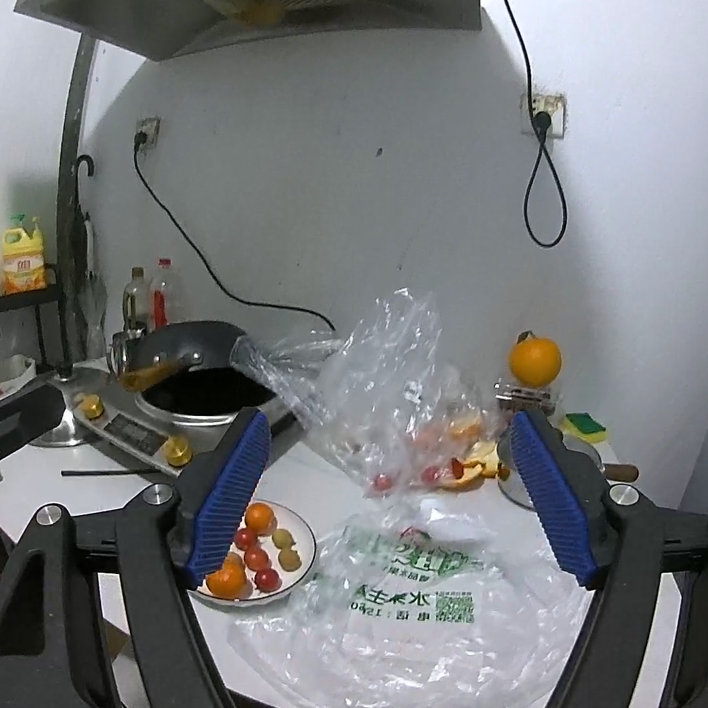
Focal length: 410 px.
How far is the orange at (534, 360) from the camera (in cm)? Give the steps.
Actual span ≈ 9.1 cm
Endpoints: (523, 384), (546, 338)
Apparent span = √((546 − 523)² + (384 − 338)²) = 51 px
Depth = focal length × actual span ÷ apparent span = 410 × 9.1 ÷ 51 = 73.2 cm
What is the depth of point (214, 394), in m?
0.62
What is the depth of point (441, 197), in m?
0.80
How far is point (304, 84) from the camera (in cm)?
82.5
